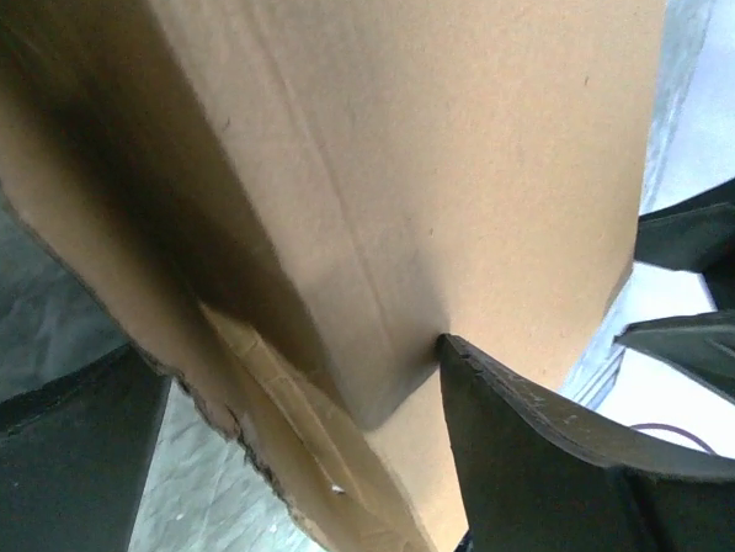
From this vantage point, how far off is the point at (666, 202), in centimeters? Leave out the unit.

61.4

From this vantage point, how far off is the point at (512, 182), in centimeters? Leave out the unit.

15.1

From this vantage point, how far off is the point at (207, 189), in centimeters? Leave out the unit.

8.9

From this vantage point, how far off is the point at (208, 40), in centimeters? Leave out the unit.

7.2

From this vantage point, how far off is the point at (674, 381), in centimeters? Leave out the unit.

68.3

